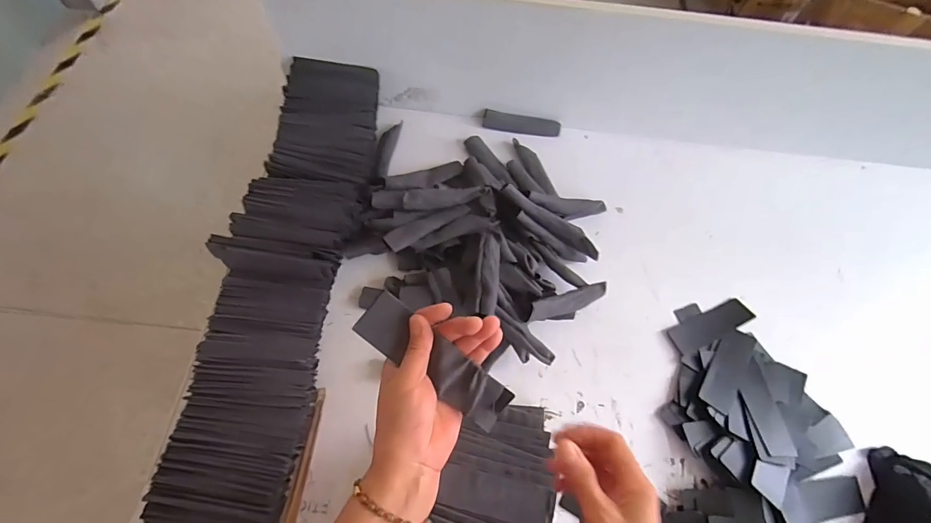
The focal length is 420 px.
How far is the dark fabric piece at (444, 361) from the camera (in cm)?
37.0
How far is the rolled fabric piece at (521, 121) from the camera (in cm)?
85.0
